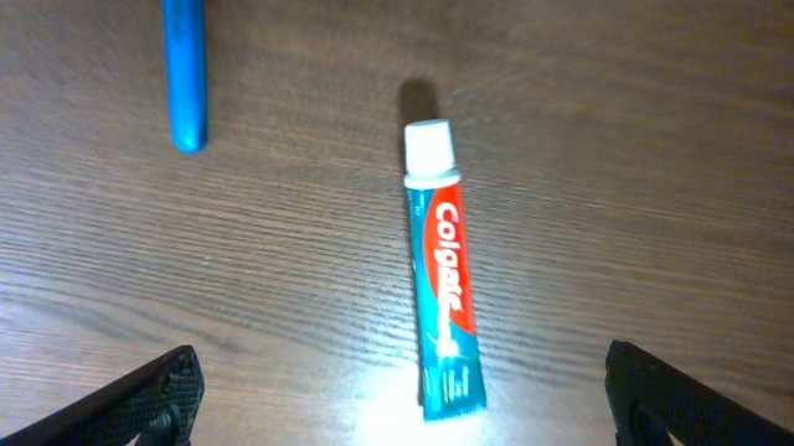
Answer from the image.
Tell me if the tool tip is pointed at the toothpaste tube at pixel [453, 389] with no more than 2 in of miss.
No.
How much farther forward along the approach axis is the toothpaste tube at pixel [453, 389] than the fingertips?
0.064 m.
